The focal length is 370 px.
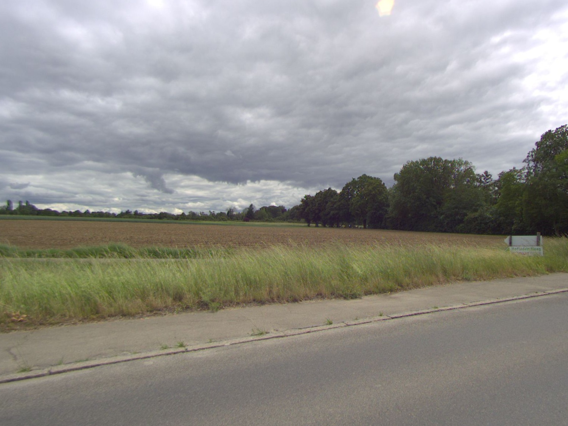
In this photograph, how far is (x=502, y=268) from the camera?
10790 millimetres

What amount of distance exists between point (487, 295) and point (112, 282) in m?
7.22

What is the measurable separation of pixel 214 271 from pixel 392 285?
4.01 meters

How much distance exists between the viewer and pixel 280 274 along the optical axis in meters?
7.73

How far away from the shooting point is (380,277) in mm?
8568

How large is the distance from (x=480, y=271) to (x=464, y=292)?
3.00 m

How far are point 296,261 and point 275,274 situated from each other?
55 centimetres

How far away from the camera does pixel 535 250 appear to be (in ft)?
41.8

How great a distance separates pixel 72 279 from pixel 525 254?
13103 mm

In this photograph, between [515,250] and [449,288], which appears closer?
[449,288]

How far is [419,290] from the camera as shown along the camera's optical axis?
26.6ft

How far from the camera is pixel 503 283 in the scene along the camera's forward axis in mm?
8880

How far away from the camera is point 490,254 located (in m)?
11.0

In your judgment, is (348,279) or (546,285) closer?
(348,279)

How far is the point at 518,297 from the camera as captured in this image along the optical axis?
7409 millimetres

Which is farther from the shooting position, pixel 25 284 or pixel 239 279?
pixel 239 279

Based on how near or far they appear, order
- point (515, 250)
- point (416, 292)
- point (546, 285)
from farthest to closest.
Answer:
point (515, 250), point (546, 285), point (416, 292)

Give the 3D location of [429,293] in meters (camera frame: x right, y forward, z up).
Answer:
(3.12, 7.77, -1.66)

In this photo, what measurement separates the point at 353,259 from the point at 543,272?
6.61 metres

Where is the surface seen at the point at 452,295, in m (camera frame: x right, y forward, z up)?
(3.47, 7.48, -1.64)

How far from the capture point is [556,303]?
6975 mm

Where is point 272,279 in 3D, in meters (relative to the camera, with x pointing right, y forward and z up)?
(-0.23, 7.47, -1.27)

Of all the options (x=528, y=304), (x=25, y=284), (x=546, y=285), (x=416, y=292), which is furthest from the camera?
(x=546, y=285)
